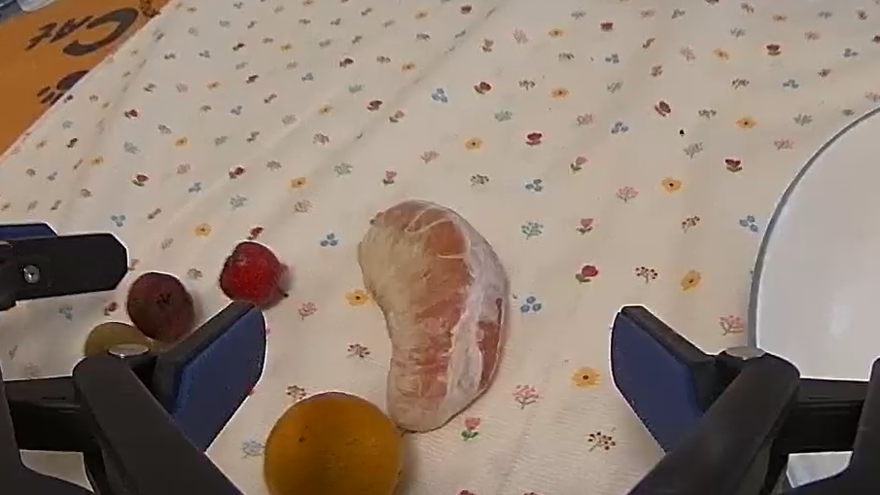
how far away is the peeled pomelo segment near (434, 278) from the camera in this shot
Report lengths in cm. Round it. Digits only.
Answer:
23
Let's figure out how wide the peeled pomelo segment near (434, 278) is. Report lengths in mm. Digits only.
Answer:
41
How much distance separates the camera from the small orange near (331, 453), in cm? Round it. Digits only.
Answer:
18
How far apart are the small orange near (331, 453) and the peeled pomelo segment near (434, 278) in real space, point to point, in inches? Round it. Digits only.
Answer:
3
